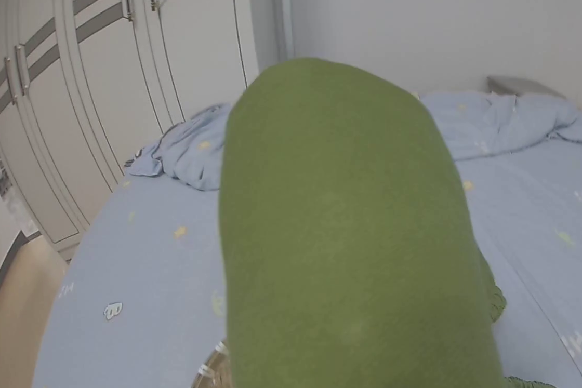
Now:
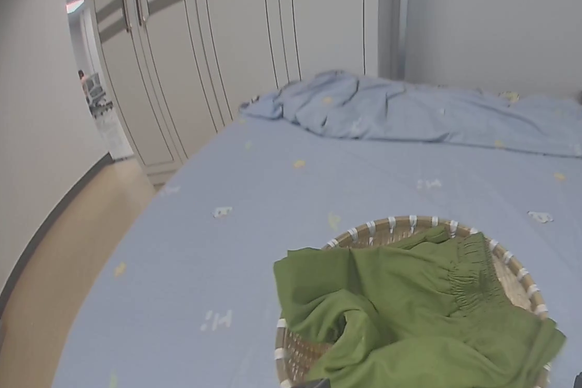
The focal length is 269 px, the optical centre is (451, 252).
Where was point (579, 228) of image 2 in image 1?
[493, 247]
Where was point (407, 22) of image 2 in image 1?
[293, 33]
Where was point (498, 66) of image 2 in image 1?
[396, 64]
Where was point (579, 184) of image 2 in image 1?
[489, 189]
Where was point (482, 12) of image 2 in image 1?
[372, 10]
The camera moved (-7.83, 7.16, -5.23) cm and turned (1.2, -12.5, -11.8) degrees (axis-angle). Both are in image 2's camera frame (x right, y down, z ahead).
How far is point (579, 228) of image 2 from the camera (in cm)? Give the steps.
Same point in image 1: (493, 247)
Lens distortion: too large to triangulate
Depth by eye ≈ 49.1 cm
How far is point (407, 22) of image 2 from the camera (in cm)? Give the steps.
Same point in image 1: (293, 33)
Lens distortion: too large to triangulate
Depth by eye ≈ 118.8 cm
